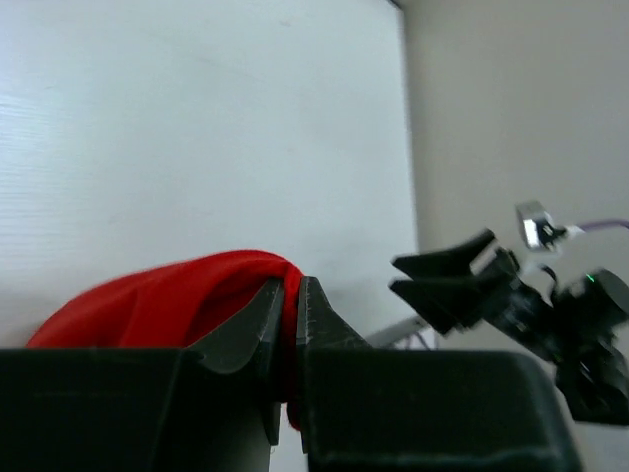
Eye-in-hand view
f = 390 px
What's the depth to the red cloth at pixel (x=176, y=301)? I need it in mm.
137 mm.

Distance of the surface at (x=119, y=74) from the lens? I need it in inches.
14.2 in.

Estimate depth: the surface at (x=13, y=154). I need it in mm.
292 mm.

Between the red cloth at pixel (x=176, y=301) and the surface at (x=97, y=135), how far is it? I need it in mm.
274 mm.

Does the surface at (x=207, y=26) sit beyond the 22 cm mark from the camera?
Yes.

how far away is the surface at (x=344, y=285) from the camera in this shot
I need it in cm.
63.6 cm.

